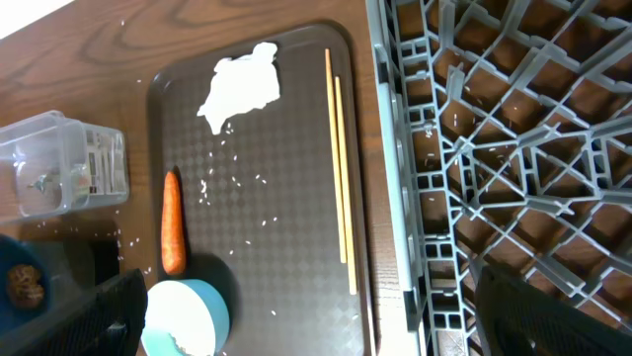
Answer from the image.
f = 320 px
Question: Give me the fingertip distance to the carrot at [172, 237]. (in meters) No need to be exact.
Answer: approx 0.38 meters

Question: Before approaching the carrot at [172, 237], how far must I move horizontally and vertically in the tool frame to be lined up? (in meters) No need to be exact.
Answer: 0.19 meters to the left; 0.18 meters down

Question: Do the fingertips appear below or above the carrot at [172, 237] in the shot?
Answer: below

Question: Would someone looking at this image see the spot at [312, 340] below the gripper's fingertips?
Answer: yes

